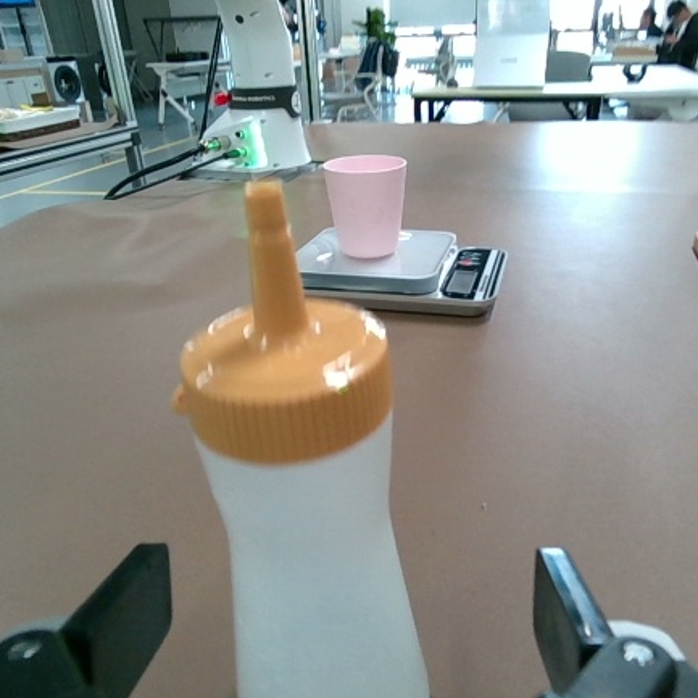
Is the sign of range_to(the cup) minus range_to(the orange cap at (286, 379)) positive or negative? positive
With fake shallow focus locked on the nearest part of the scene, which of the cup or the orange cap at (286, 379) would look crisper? the orange cap
